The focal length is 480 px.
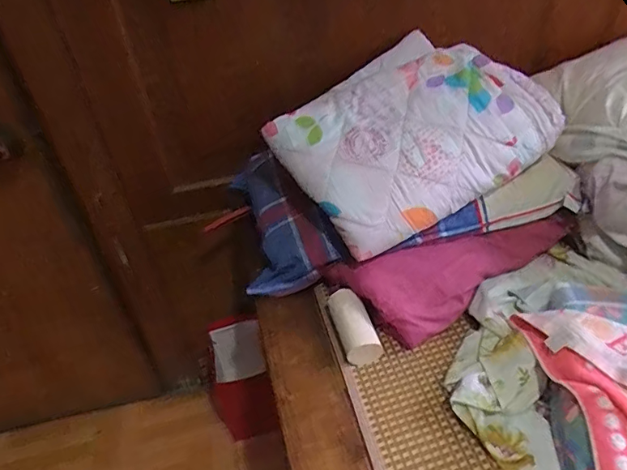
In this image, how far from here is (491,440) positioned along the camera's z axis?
25.76 inches

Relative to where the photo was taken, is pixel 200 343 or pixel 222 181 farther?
pixel 200 343

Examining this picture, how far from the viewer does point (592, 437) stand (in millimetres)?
570

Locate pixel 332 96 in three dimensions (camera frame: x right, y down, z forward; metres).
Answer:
(0.036, -0.260, 0.902)

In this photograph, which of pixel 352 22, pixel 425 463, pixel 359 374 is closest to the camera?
pixel 425 463

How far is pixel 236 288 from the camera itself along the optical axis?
130.1cm

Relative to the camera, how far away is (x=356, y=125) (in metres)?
0.83

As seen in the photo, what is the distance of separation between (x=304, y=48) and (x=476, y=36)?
43.1 cm

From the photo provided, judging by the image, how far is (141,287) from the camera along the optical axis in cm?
124.9

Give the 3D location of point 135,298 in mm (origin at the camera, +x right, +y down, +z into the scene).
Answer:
(-471, 168, 1268)

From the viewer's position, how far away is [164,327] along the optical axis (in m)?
1.34

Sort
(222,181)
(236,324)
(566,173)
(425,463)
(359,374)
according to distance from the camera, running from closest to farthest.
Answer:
(425,463) → (359,374) → (566,173) → (222,181) → (236,324)

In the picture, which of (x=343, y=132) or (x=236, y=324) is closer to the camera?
(x=343, y=132)

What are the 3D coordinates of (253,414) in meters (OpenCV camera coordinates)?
(-0.172, 0.517, 1.379)

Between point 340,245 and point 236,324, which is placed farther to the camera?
point 236,324

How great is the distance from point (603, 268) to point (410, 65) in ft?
1.73

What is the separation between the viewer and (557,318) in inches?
27.32

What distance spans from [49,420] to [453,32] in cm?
150.0

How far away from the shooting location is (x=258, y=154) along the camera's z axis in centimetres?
108.3

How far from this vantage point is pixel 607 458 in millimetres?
548

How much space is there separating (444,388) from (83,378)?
1053 mm

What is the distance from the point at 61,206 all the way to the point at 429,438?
0.91 m

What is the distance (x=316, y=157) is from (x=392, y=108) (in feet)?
0.53
